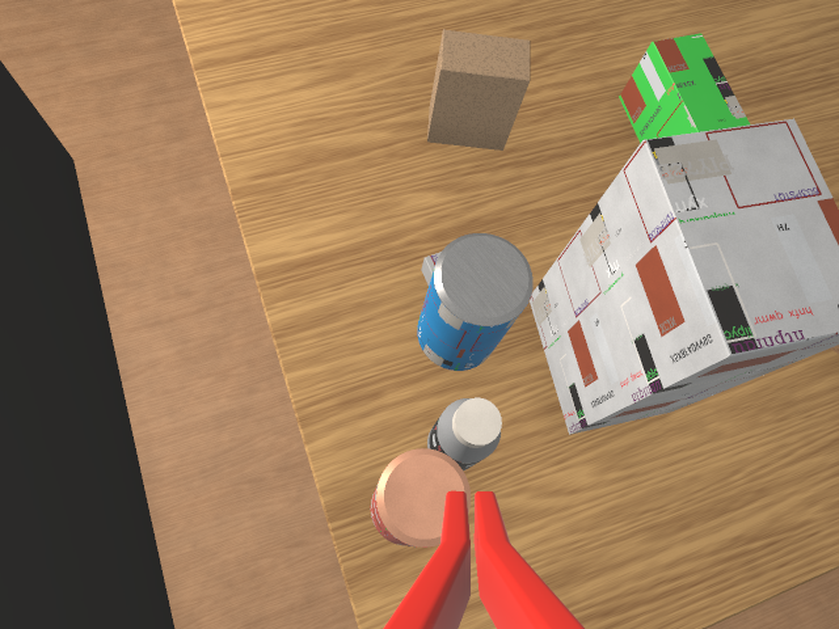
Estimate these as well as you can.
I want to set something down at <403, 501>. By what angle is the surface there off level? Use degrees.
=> around 0°
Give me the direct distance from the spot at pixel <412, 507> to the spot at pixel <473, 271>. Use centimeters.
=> around 15.3 cm
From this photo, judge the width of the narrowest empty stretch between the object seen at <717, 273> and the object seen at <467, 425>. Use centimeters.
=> around 7.1 cm
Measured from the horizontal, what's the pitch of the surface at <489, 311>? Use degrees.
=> around 2°
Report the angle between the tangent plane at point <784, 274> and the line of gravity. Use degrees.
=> around 90°
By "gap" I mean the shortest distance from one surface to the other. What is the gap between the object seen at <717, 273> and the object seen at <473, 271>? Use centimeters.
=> around 3.6 cm
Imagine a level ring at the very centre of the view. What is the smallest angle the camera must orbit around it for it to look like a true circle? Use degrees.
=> around 21°
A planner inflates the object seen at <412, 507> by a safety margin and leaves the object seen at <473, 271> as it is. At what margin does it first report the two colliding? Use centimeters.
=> around 8.5 cm
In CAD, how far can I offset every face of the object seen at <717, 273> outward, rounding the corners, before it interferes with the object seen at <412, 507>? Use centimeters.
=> around 11.6 cm
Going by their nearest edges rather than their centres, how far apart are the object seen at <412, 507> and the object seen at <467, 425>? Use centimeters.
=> around 1.3 cm
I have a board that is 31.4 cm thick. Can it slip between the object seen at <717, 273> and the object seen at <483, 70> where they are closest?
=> no
